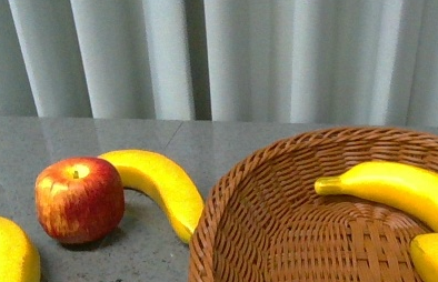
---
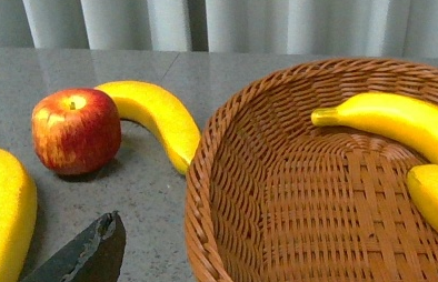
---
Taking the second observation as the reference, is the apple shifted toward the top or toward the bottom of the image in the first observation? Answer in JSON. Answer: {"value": "toward the bottom"}
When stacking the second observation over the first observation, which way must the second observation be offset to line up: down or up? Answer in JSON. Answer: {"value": "down"}
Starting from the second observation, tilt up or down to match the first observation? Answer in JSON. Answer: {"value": "up"}
